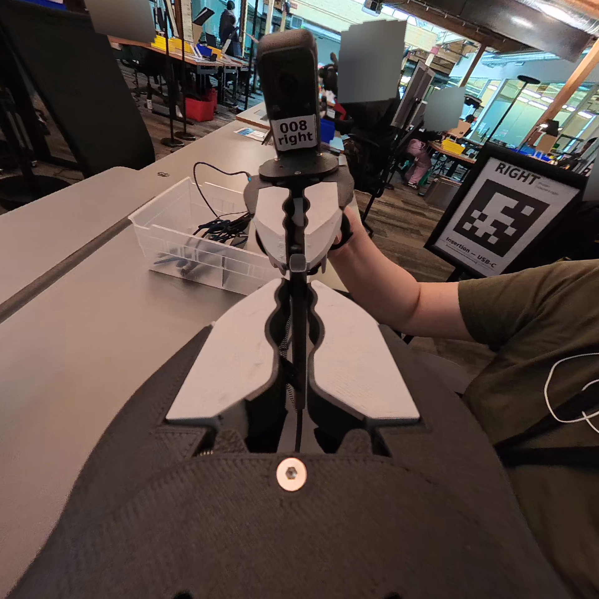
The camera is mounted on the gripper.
Input: Distance from camera to the spot at pixel column 562, row 59: does it exceed 2 metres? Return a boolean.
Output: True
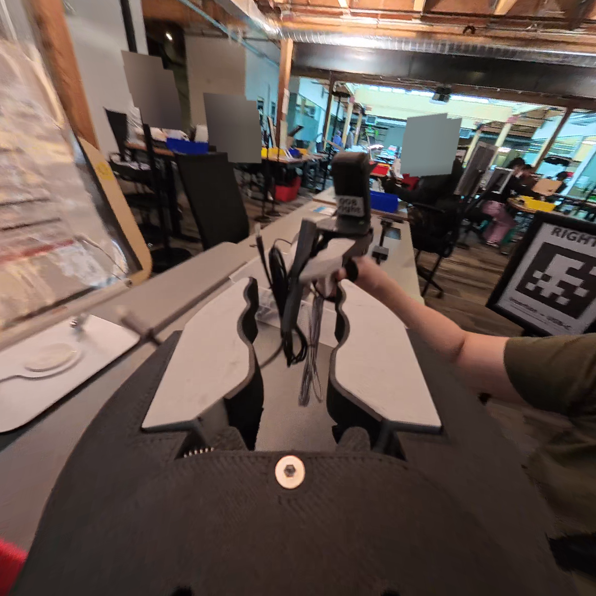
Input: Distance from camera to the spot at pixel column 82, row 447: does it exceed 0.1 metres? Return a boolean.
Output: False
